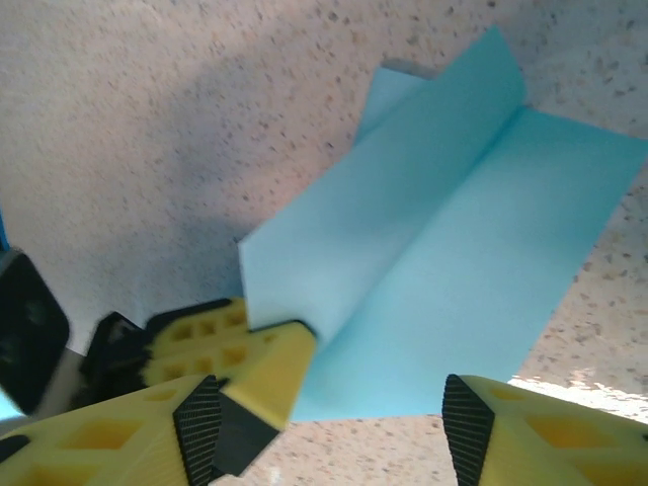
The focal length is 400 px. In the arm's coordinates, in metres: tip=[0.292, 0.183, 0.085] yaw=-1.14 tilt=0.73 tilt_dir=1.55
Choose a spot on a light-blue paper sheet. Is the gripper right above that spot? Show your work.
Light-blue paper sheet: pixel (428, 257)
Going straight down, the gripper lands at: (454, 312)
Error right in the image ≈ -0.010 m
Error up in the image ≈ 0.021 m
Image right, in the arm's axes = (cos(yaw), sin(yaw)) = (cos(-1.14), sin(-1.14)) = (0.418, -0.909)
Image up, in the arm's axes = (-sin(yaw), cos(yaw)) = (0.909, 0.418)
Move = error right × image right + error up × image up = -0.010 × (0.418, -0.909) + 0.021 × (0.909, 0.418) = (0.015, 0.018) m
New position = tip + move = (0.292, 0.183) + (0.015, 0.018) = (0.307, 0.201) m
Length of the move = √(0.015² + 0.018²) = 0.023 m
Lined up (within 0.02 m)? 0.023 ≥ 0.02, so no
